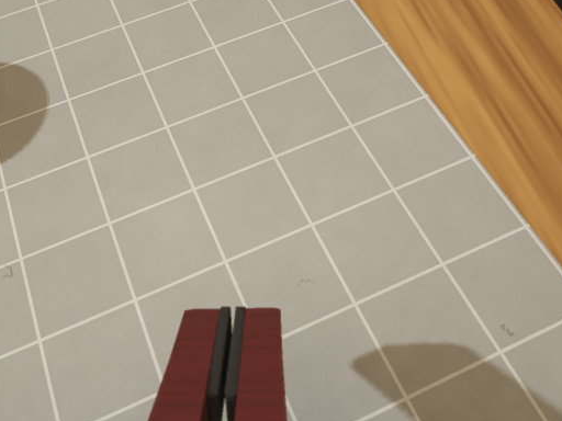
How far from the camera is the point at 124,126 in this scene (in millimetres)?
165

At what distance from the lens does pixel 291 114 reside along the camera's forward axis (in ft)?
0.534

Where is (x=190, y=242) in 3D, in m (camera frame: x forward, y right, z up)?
(0.143, -0.024, -0.009)

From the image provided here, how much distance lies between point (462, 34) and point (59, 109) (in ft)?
0.428

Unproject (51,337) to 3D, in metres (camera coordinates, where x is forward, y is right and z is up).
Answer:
(0.132, -0.057, -0.031)

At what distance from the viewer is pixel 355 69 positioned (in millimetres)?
170

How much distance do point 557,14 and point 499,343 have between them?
0.115 m

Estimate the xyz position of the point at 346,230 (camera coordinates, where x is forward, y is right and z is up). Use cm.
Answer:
(14.2, 1.7, -0.5)

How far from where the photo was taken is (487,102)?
0.160 meters

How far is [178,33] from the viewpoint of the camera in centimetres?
18.4

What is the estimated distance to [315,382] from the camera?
4.82 inches

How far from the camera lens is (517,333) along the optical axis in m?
0.125

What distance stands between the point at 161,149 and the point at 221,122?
0.020 metres

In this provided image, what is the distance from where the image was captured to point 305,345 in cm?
12.7

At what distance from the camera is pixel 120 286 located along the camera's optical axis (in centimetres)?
13.8
